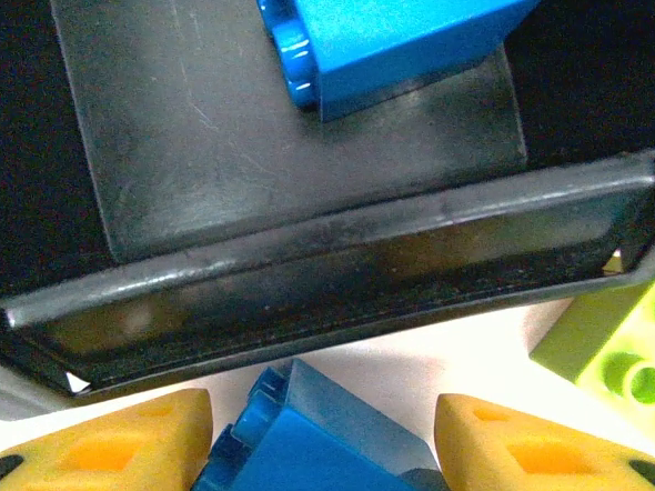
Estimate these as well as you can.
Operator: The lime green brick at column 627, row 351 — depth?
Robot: 3.3 inches
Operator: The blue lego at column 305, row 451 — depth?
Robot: 2.8 inches
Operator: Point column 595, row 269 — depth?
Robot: 2.7 inches
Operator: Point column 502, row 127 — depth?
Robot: 3.9 inches
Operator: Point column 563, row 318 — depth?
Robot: 4.0 inches
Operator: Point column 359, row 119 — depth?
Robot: 3.9 inches
